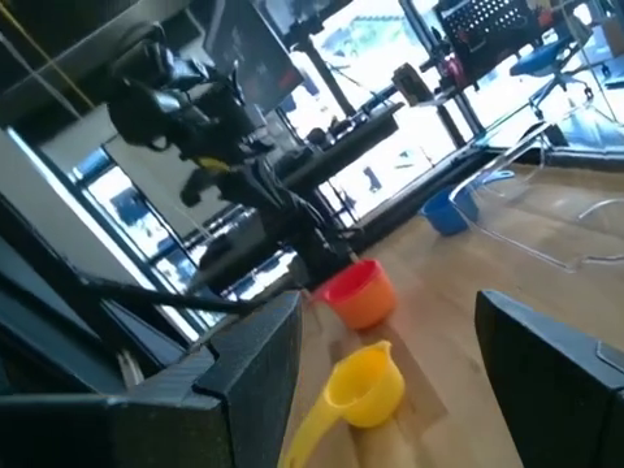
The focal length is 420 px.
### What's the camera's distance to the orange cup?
507 mm.

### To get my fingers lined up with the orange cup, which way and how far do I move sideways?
5 mm to the left.

